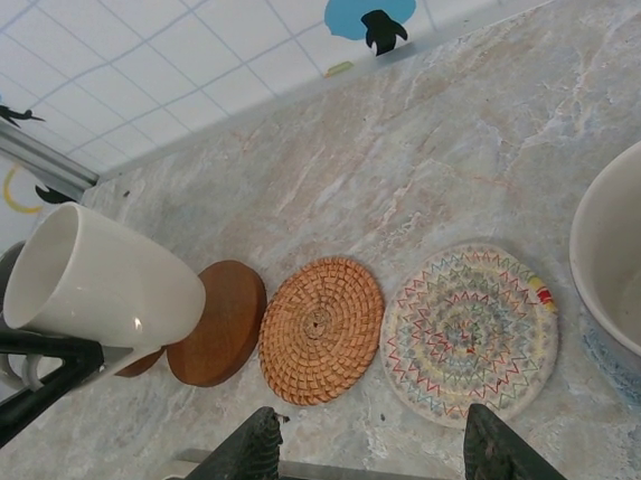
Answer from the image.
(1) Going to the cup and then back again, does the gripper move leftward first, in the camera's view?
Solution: Yes
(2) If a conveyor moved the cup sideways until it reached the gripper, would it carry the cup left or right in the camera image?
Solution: Right
